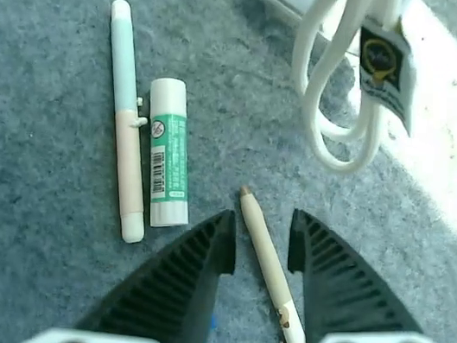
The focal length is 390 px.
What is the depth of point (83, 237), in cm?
20.3
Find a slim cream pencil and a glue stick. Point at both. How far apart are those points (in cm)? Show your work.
Slim cream pencil: at (270, 271), depth ≈ 21.2 cm
Glue stick: at (168, 151), depth ≈ 20.4 cm
Gap in the image plane ≈ 8.5 cm
Depth gap = 21.2 - 20.4 = 0.8 cm
Straight-line distance = √(gap in the image plane² + depth gap²) = √(8.5² + 0.8²) = 8.5 cm
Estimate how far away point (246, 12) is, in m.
0.252
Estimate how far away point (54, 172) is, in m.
0.208
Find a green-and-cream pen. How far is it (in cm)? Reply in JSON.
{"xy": [128, 112], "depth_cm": 21.3}
